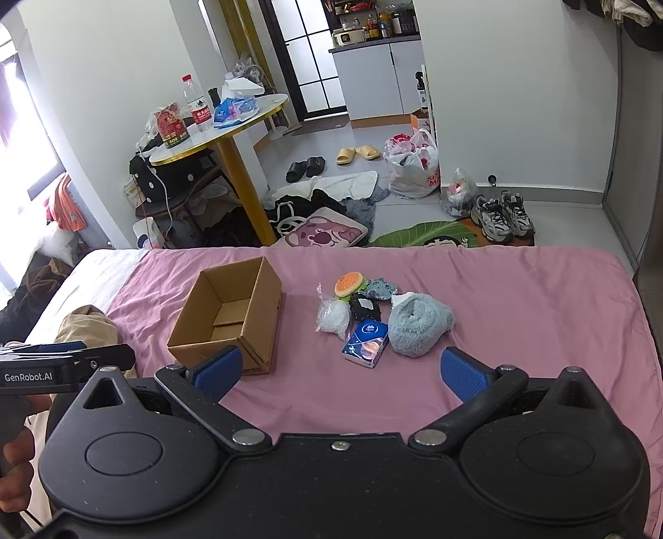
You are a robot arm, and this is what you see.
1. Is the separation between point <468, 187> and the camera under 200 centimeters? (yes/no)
yes
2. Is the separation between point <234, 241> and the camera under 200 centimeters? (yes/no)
yes
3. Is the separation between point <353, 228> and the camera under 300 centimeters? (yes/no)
yes
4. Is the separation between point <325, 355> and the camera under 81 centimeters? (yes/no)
yes
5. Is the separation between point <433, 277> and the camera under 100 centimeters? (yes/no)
yes
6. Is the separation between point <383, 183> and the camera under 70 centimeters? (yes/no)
no
